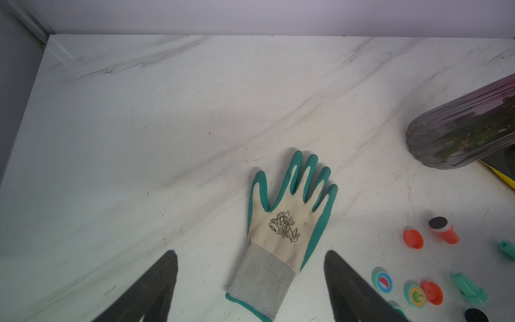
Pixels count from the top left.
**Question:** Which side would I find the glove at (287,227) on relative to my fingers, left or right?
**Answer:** Right

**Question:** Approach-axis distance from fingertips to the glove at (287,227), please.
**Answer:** Approx. 13.1 cm

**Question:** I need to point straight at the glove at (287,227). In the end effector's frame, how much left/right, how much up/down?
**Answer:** 4.9 cm to the right, 11.5 cm down

